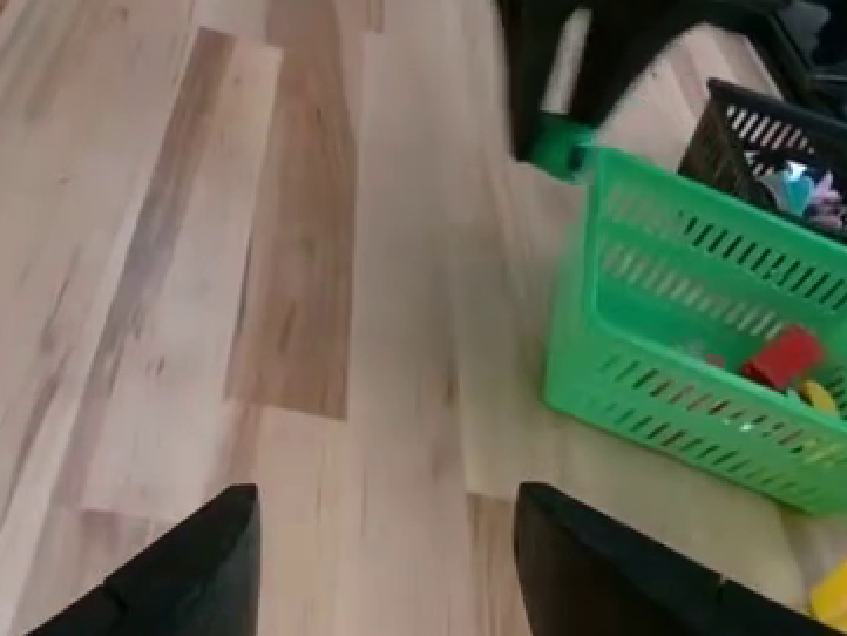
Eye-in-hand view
Query: Would the green basket at (695, 273) be in the half of this photo touching the neighbouring image if the neighbour went on the left? Answer in JSON.
Result: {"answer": "no"}
Query: To bring the green basket at (695, 273) to the middle of the view, should the image content be dragged left or right? Answer in JSON.
Result: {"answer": "left"}
